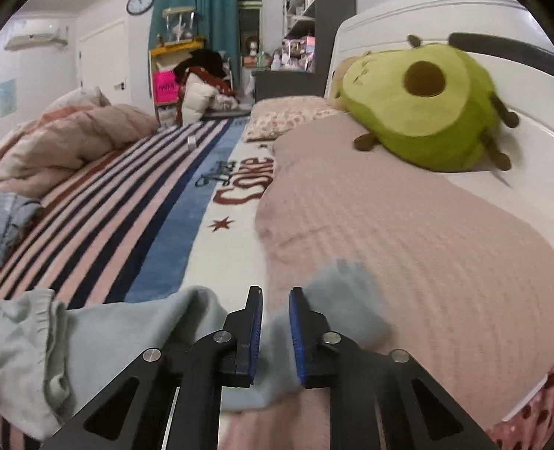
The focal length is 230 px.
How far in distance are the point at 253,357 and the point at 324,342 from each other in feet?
0.08

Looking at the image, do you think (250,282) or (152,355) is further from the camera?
(250,282)

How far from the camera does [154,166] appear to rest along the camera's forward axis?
22.36 inches

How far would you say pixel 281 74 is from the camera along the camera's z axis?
1091mm

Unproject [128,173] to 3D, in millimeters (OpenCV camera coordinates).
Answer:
(-424, -152, 540)

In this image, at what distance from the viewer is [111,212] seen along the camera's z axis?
372mm

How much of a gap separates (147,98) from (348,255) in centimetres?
319.3

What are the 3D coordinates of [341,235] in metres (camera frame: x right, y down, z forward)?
(0.054, 0.009, 0.186)

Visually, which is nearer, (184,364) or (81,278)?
(184,364)

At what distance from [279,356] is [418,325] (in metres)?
0.08

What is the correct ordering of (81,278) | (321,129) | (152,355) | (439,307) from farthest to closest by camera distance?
(321,129), (81,278), (439,307), (152,355)

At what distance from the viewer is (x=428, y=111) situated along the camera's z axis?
0.882 feet

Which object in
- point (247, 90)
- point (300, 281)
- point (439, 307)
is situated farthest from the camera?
point (247, 90)

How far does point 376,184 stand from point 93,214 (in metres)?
0.52

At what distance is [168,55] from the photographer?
74.43 inches

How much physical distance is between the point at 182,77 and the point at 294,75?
3.766 ft

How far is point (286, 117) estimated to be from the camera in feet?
2.24

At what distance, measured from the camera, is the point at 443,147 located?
266mm

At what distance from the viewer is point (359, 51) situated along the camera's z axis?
2.346 ft

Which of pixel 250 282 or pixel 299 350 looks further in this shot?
pixel 250 282

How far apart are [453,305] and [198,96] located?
6.275 feet

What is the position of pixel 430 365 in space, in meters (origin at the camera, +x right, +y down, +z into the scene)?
(0.077, 0.068, 0.077)

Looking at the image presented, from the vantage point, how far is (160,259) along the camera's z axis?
27.0 cm
